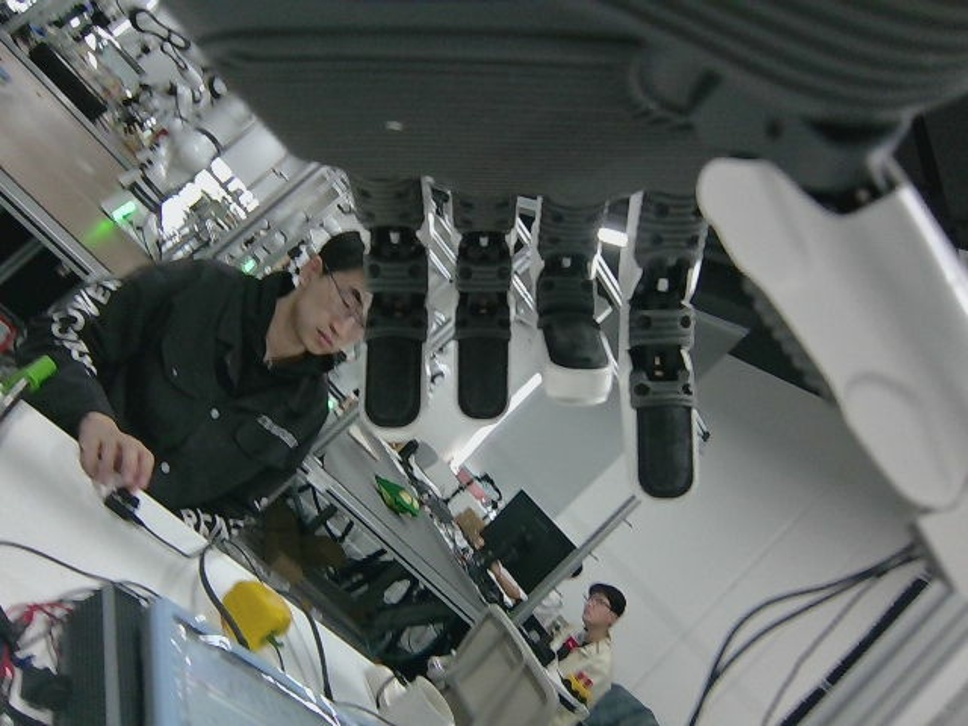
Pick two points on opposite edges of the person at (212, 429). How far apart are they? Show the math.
True span ~ 51.7 cm
Edge pixels: (185, 260), (229, 527)
Span in pixels = sqrt((229 - 185)**2 + (527 - 260)**2) = 271 px
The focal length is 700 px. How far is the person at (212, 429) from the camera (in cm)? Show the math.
Depth = focal length * true span / span in pixels = 700 * 51.7 / 271 = 133.5 cm
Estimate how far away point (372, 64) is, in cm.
8.5
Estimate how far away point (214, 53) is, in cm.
8.6
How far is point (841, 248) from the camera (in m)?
0.078
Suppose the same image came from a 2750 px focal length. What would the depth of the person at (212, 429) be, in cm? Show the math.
Depth = focal length * true span / span in pixels = 2750 * 51.7 / 271 = 524.6 cm
